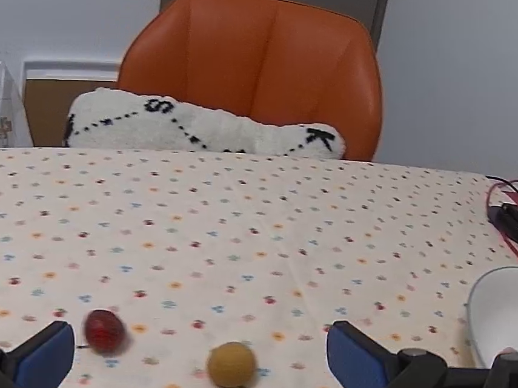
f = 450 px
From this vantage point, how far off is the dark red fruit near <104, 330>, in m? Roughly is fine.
Around 0.24 m.
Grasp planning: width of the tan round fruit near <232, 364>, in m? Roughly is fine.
Around 0.03 m.
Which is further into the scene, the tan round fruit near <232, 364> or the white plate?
The white plate.
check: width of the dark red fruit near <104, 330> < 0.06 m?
Yes.
